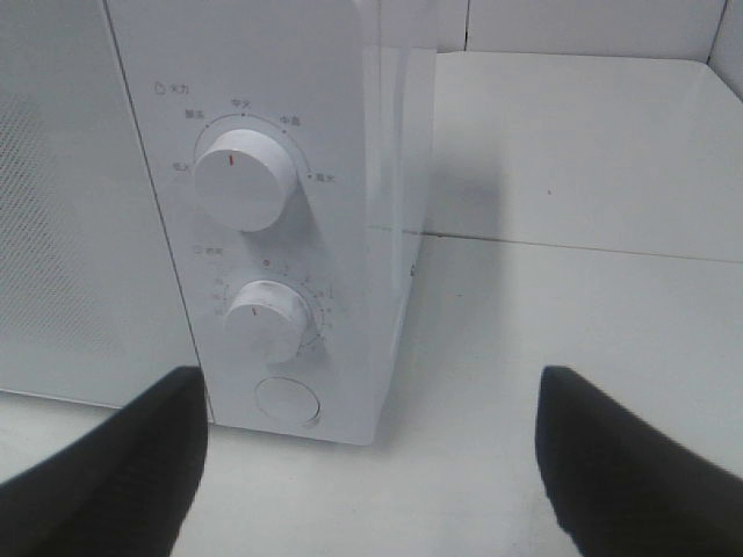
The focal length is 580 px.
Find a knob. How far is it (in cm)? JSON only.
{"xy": [246, 173], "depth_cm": 21.5}
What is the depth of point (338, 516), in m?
0.306
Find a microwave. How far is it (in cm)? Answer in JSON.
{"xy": [215, 159], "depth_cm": 21.4}
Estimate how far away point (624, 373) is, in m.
0.388
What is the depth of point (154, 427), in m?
0.092
